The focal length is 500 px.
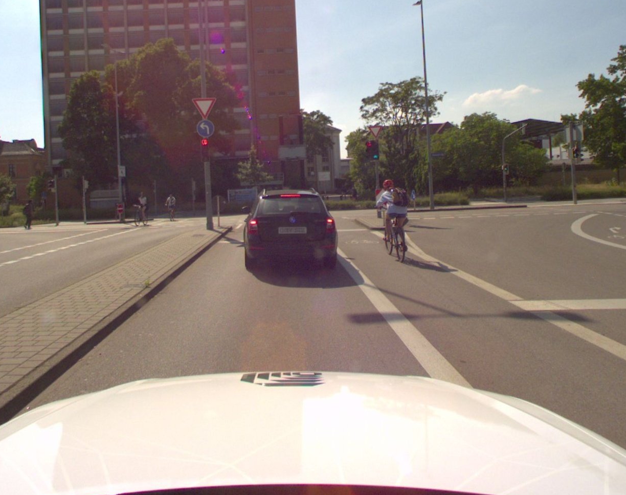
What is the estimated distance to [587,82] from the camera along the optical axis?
1961 inches

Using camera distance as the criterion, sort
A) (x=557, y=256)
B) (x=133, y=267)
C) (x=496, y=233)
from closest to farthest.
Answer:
(x=133, y=267) < (x=557, y=256) < (x=496, y=233)

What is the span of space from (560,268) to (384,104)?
66.7 meters

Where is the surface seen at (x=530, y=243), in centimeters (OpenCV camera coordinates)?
(523, -15, 1267)

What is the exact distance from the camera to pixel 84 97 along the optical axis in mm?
50520

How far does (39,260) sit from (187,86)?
45.7m

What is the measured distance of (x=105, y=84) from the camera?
51.3m

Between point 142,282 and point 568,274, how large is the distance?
6.81 metres

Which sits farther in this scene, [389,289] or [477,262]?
[477,262]

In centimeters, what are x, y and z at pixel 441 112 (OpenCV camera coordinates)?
(1942, -2057, 7622)

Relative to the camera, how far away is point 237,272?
8.92 meters

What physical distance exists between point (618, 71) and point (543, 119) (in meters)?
22.8

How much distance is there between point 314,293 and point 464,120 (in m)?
46.2

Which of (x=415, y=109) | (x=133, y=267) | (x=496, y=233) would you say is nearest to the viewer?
(x=133, y=267)

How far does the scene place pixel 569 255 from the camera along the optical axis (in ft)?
35.2

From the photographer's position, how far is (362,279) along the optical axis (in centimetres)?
825

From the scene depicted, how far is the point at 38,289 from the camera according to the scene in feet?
25.5

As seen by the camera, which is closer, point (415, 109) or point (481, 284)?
point (481, 284)

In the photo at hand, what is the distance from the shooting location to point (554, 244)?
12.5 m

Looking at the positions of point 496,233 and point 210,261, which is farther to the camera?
point 496,233

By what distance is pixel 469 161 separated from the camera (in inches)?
1822

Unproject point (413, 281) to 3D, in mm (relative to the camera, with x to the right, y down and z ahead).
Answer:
(1533, 499, 8075)

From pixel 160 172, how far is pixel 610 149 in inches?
1872
